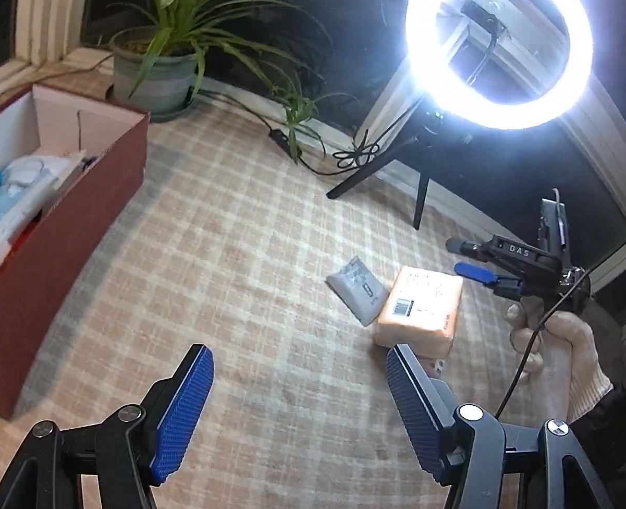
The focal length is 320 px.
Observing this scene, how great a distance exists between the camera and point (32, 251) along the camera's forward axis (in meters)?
0.159

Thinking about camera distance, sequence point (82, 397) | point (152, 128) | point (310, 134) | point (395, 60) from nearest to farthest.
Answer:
point (82, 397), point (152, 128), point (395, 60), point (310, 134)

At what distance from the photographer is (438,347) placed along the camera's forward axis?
31.2 centimetres

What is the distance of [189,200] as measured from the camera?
36.4cm

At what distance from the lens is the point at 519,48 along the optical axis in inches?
13.67

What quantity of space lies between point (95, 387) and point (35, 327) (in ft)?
0.237

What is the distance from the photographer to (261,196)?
1.379 feet

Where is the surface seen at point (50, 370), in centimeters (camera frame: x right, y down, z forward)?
(-22.1, 9.6, 19.0)

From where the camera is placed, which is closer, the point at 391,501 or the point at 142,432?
the point at 142,432

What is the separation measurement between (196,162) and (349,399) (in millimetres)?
352

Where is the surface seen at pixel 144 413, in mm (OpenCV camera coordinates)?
(-44, 41, 68)

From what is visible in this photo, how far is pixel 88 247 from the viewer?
0.256 m

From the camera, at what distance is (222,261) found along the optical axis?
0.334 meters

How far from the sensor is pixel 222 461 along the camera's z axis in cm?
21.7

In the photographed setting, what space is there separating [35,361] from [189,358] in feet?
0.723

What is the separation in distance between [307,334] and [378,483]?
177 millimetres

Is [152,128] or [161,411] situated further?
[152,128]
